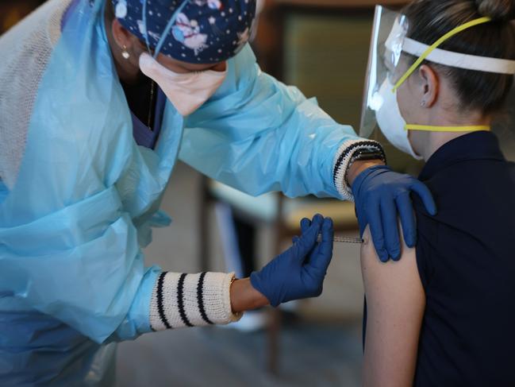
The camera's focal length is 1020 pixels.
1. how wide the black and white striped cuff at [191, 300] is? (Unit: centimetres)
Just about 9.0 centimetres.
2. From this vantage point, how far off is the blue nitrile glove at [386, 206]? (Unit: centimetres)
168.8 centimetres, roughly.
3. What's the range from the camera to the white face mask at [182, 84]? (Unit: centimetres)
Close to 176.7 centimetres.
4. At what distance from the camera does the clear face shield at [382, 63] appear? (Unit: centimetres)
Approximately 191.4 centimetres.
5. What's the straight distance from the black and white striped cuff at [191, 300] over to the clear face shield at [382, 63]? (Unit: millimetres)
Best guess: 574 millimetres.
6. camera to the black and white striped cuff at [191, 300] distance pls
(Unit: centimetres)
The depth is 175.7 centimetres.
